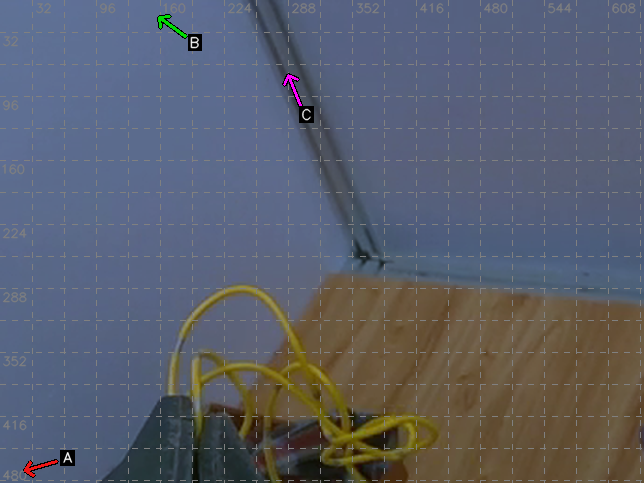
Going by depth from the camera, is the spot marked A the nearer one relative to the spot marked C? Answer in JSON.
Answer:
{"answer": true}
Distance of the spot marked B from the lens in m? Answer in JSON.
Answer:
{"answer_m": 0.870}
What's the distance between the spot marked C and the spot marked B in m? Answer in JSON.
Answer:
{"answer_m": 0.212}
